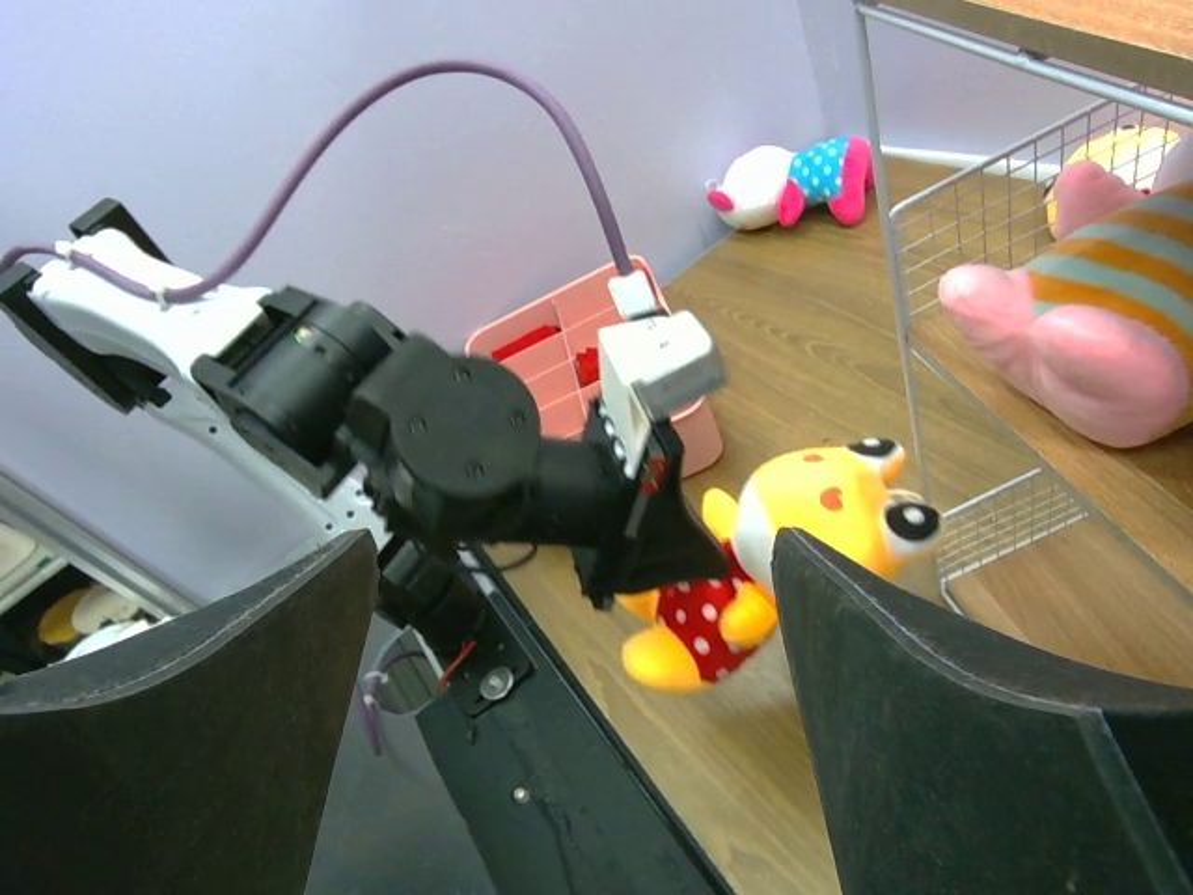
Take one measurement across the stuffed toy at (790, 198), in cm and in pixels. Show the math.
Real span ≈ 9.2 cm
Edge pixels: (789, 151), (791, 226)
Span in pixels = sqrt((791 - 789)^2 + (226 - 151)^2) = 75 px
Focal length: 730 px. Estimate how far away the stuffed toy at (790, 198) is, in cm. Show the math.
Distance from the camera = focal length * real span / span in pixels = 730 * 9.2 / 75 = 89.5 cm
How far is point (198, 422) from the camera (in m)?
0.513
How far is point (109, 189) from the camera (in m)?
0.644
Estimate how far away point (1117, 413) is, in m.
0.240
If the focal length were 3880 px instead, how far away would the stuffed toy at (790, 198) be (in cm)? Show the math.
Distance from the camera = focal length * real span / span in pixels = 3880 * 9.2 / 75 = 475.9 cm
